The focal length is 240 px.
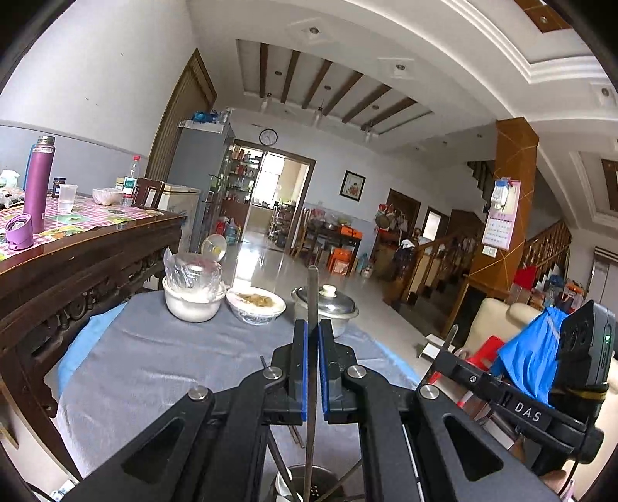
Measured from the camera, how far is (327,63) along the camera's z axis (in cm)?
202.5

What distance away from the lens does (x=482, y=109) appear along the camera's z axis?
1.670 m

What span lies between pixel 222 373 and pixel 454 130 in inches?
145.43

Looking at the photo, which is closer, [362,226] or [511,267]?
[511,267]

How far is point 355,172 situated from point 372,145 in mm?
723

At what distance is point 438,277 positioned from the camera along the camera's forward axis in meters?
3.318

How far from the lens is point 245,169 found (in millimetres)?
4412

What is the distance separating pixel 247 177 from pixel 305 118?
1.653 m

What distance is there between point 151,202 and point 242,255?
2535 millimetres

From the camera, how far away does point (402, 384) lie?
0.534 metres

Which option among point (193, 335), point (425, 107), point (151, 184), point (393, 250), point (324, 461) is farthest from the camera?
point (393, 250)

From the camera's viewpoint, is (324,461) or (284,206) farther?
(284,206)

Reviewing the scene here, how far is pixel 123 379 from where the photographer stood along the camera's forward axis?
286mm

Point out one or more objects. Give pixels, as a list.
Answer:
- chopstick [311,305]

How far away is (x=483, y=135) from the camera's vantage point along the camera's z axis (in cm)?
242.5

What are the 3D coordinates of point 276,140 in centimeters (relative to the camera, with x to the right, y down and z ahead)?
(-64.1, -252.4, 429.4)

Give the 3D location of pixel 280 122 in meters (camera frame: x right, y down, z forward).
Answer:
(-0.567, -2.909, 4.172)

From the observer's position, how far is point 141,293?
57.4cm
